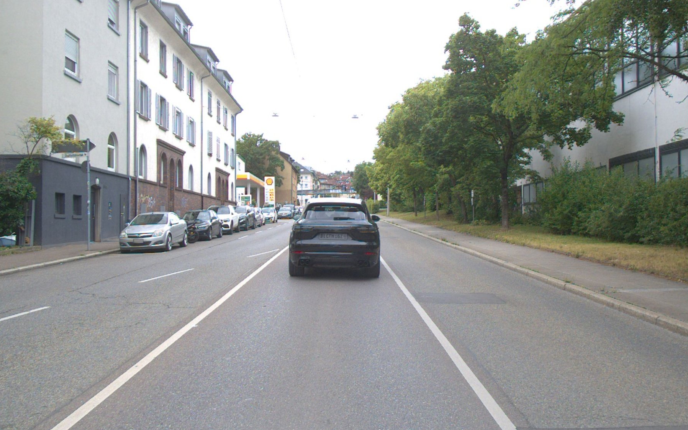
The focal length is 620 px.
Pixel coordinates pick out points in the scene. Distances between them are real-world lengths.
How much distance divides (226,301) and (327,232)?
3034 mm

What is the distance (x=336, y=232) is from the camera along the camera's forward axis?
1232 cm

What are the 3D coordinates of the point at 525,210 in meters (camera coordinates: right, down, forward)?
(12.21, -0.29, 41.41)

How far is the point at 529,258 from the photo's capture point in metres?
16.8

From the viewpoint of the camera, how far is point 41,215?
850 inches

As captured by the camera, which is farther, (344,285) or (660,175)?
(660,175)

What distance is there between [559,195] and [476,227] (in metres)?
8.11

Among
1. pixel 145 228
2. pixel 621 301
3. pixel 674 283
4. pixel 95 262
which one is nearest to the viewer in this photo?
pixel 621 301

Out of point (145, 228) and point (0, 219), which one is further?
point (145, 228)

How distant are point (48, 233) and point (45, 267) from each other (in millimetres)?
5375

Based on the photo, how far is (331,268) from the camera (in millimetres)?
12829

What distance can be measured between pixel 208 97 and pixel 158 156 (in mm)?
14621

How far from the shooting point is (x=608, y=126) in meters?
26.1

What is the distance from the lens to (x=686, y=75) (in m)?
15.2

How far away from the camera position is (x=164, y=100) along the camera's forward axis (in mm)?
37187

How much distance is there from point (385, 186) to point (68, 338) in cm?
7162

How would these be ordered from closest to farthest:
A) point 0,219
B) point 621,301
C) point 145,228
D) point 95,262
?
point 621,301 → point 95,262 → point 0,219 → point 145,228

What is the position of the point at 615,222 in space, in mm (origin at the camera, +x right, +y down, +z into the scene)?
(8978, 250, 20300)

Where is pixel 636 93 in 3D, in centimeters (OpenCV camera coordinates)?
(1243, -491, 2606)

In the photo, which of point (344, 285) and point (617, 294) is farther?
point (344, 285)

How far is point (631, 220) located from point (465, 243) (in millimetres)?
6128

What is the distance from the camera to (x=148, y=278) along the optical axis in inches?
532

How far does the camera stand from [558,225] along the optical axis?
2532cm
